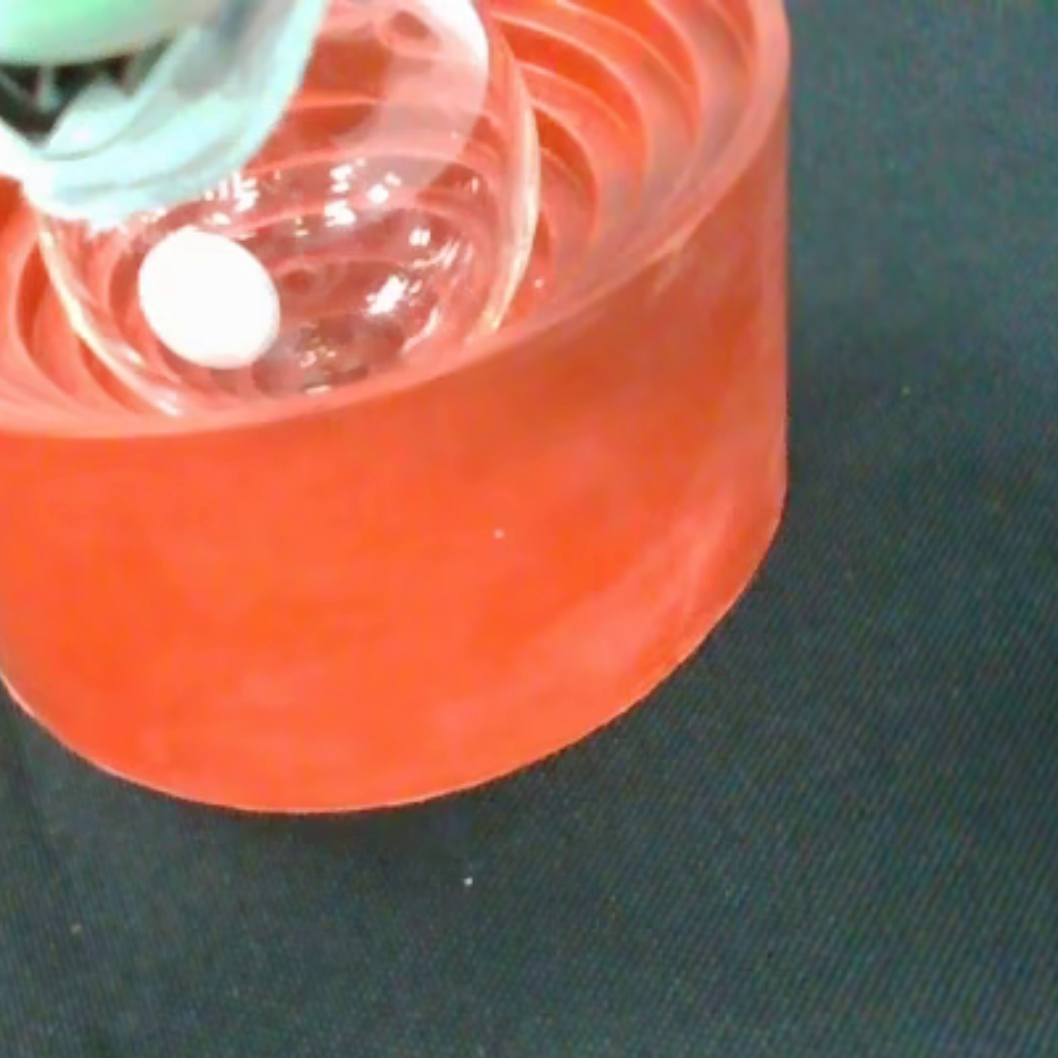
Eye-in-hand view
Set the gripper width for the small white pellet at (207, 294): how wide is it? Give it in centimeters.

about 1.3 centimeters

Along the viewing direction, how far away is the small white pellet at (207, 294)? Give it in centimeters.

about 14.3 centimeters

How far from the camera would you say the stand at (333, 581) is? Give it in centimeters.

about 13.6 centimeters

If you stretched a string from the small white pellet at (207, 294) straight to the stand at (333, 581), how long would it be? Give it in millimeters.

about 29 millimeters

